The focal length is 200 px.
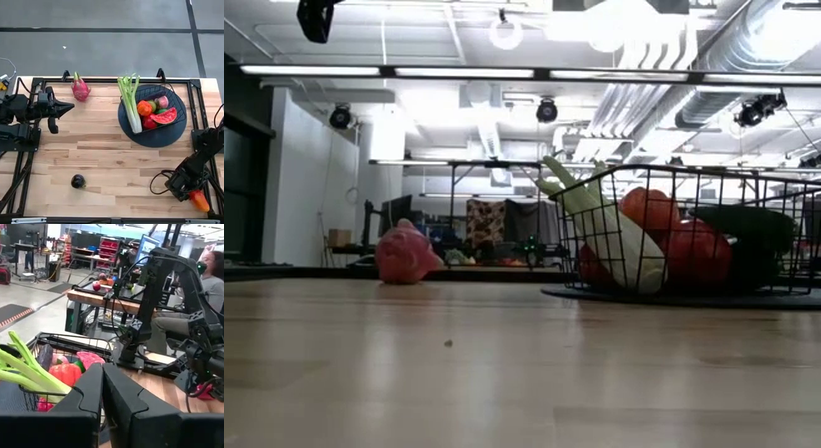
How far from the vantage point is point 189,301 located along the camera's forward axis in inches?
24.82

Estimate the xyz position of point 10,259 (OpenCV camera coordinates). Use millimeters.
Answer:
(-2753, -2099, 5175)

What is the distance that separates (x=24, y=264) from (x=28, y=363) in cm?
585.1

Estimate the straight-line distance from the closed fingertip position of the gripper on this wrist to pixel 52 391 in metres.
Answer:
0.327

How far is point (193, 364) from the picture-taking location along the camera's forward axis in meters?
0.623

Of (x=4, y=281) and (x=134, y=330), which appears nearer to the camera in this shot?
(x=134, y=330)

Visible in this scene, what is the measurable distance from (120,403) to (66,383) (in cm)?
40.3

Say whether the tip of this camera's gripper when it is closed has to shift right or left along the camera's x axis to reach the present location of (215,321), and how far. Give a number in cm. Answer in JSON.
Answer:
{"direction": "right", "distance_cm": 27.8}

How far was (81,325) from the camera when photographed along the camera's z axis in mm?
2219

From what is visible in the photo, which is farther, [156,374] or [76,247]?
[76,247]

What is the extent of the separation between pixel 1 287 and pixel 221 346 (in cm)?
502.1

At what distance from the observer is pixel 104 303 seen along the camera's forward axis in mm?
1726

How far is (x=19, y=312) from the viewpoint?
3.353 metres

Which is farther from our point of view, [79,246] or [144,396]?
[79,246]

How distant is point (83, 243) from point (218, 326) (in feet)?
17.660

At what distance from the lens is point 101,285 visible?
2.013m

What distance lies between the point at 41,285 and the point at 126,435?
5703 millimetres

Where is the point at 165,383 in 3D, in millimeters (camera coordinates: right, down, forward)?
(183, 167, 734)

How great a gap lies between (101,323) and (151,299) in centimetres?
214.6

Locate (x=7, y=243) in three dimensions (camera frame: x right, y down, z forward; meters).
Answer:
(-2.704, -2.406, 4.917)

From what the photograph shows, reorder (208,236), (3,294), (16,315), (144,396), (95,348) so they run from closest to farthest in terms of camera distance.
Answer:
(144,396) < (95,348) < (16,315) < (3,294) < (208,236)

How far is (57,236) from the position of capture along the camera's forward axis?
516.7cm

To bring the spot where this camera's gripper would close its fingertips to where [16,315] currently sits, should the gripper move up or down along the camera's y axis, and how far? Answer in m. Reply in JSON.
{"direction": "up", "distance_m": 0.372}

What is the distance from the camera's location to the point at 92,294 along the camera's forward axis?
6.088ft

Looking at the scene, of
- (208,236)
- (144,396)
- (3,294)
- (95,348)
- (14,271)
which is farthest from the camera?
(14,271)

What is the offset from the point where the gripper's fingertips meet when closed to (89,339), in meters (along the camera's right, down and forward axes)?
(-0.095, -0.002, 0.769)

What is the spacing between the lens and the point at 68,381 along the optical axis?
45.4cm
